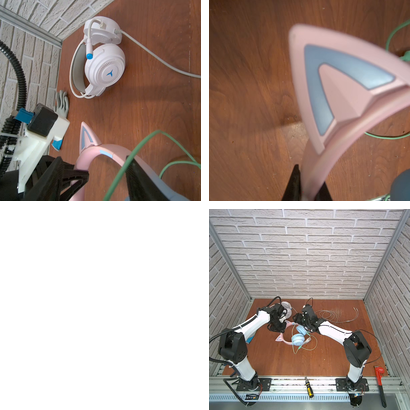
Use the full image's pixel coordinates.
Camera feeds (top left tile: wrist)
The white headphones at pixel (103, 69) are on the left or the right of the end effector? Tell me briefly.
The white headphones at pixel (103, 69)? right.
Along the gripper's pointing direction, would the white headphones at pixel (103, 69) lie beyond a 0.08 m advance? True or false?
true
How much up or down, in end-effector terms, separates the jaws' aim from the white headphones at pixel (103, 69) in metres? Tell me briefly.
The white headphones at pixel (103, 69) are 0.030 m up.
